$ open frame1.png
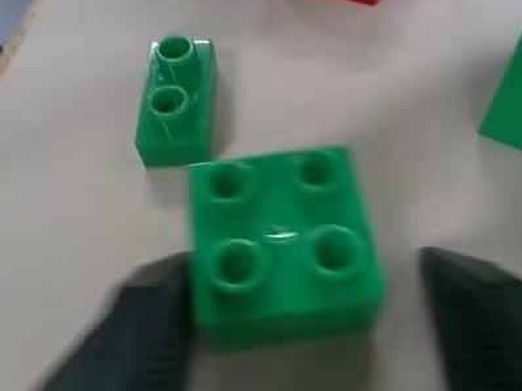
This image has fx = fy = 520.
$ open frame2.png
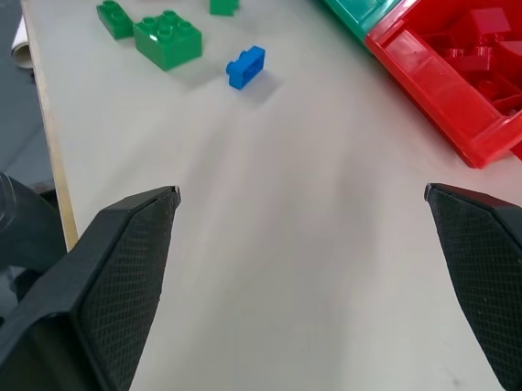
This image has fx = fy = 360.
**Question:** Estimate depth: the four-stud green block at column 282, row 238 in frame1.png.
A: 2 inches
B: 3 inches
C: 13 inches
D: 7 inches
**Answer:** B: 3 inches

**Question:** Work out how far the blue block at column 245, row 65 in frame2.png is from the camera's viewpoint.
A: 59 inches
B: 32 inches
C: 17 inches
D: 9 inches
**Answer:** D: 9 inches

